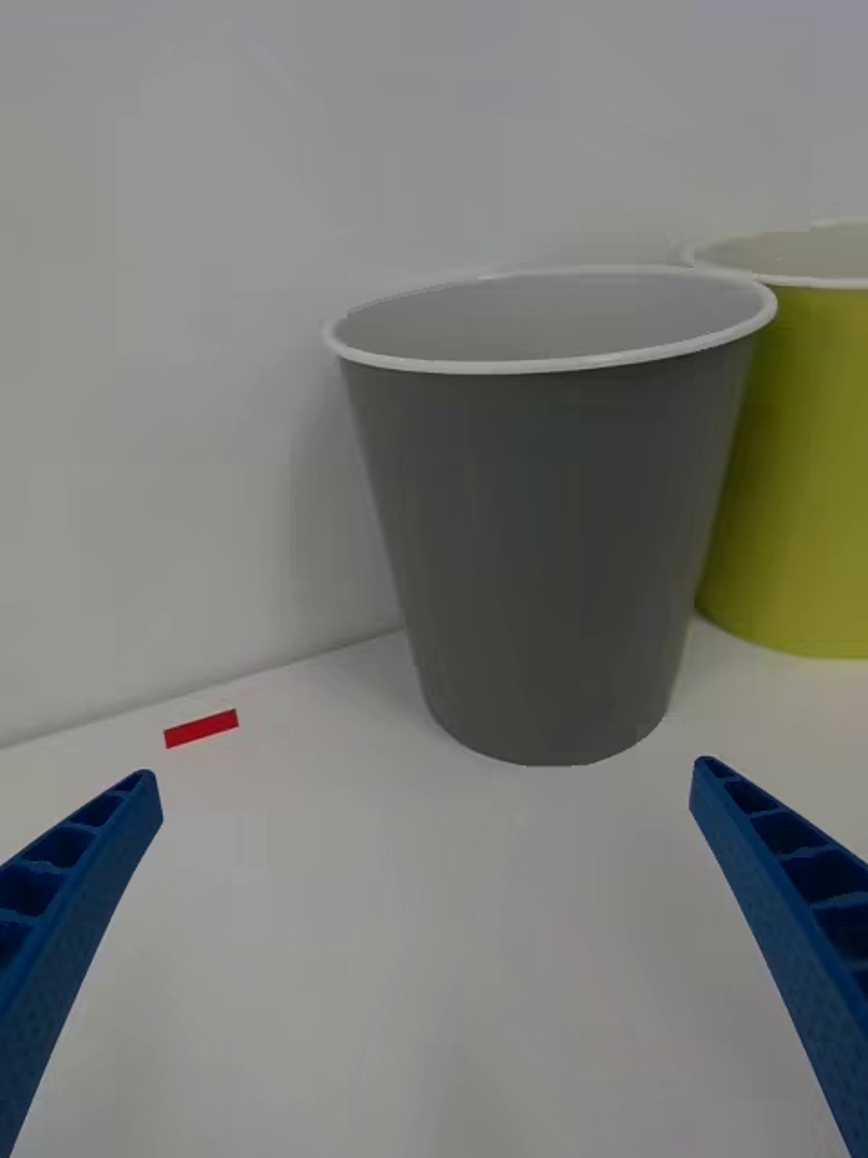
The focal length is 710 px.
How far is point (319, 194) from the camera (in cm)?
37.6
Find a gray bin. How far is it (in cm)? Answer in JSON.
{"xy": [545, 541], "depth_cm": 31.0}
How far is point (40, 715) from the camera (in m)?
0.448
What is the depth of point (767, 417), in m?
0.381
